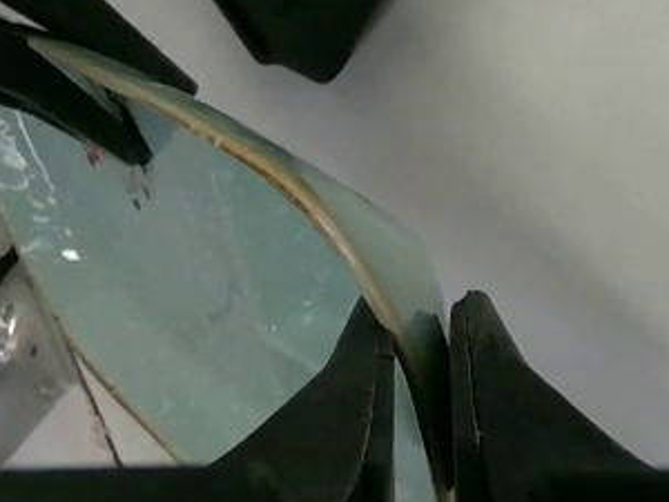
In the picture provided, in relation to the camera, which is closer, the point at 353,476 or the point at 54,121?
the point at 353,476

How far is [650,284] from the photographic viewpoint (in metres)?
0.343

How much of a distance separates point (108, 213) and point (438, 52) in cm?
25.1

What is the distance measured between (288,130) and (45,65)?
0.969 feet

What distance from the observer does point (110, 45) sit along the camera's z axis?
19.7 centimetres

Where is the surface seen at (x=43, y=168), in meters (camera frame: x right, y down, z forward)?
(-0.074, -0.022, 0.234)

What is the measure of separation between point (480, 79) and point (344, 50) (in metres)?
0.083

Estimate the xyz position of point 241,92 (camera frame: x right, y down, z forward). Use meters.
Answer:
(-0.052, -0.092, 0.510)

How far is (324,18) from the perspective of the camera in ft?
1.422

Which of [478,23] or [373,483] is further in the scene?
[478,23]

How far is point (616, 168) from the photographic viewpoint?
1.184 feet

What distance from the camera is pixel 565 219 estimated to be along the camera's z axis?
1.216 ft

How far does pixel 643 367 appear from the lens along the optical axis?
338mm

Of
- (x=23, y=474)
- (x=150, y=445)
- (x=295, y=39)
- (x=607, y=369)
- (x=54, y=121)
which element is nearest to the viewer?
(x=23, y=474)

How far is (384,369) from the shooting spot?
0.113 metres

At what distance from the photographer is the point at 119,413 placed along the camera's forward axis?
20.29 inches

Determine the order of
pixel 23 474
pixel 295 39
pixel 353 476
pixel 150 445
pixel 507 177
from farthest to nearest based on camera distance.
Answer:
pixel 150 445, pixel 295 39, pixel 507 177, pixel 353 476, pixel 23 474

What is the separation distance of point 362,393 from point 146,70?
129 mm

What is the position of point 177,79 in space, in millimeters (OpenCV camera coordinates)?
(-37, -42, 215)

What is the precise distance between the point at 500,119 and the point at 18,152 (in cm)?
23.1

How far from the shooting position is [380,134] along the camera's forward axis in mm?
442

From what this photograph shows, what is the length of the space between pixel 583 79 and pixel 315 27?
5.38 inches

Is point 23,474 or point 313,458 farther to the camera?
point 313,458
